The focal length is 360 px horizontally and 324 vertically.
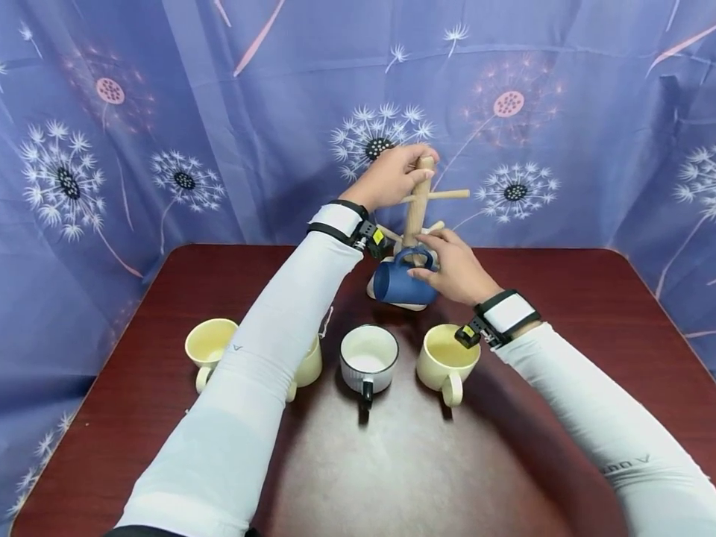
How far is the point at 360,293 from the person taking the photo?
68.4 centimetres

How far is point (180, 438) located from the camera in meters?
0.273

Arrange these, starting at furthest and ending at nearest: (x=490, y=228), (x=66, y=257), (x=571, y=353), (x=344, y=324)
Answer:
(x=490, y=228), (x=344, y=324), (x=66, y=257), (x=571, y=353)

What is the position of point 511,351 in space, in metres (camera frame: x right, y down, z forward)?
(0.182, 0.109, 0.426)

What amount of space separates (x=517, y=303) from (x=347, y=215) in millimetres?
230

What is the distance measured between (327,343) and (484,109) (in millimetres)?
490

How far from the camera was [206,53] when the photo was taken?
476mm

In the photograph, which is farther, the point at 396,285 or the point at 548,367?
the point at 396,285

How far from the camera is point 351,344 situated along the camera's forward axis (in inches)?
20.72

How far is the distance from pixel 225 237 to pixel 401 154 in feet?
1.573

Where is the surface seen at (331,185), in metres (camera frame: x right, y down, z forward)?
(-0.049, -0.171, 0.660)

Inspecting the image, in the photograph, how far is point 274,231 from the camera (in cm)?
76.2

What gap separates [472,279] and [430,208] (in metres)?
0.305

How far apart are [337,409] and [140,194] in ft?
1.825

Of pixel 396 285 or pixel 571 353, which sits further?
pixel 396 285

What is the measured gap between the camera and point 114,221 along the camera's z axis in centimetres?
60.2

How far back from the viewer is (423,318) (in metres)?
0.656

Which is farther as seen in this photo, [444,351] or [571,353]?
[444,351]

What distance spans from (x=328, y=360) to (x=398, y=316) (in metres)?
0.158

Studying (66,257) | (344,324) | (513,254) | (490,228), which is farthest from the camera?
(513,254)

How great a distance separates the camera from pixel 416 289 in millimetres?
602

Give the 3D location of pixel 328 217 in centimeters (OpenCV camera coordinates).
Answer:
(-3.5, -6.6, 41.1)

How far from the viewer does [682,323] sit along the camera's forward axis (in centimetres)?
64.7
